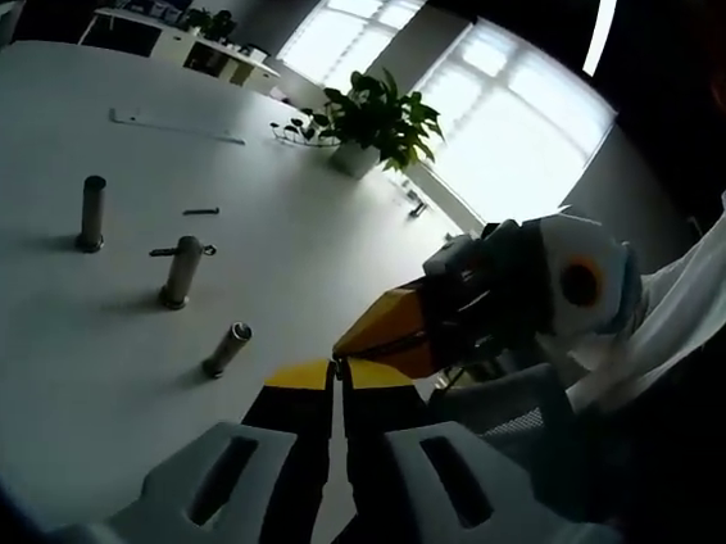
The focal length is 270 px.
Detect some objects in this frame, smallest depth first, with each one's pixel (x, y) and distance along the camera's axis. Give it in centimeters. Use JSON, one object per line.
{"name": "green potted plant", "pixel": [372, 123], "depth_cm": 75.9}
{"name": "white cabinet", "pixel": [175, 46], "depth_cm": 177.7}
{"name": "green potted plant", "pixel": [221, 25], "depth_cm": 244.4}
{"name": "white cabinet", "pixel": [258, 80], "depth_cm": 276.2}

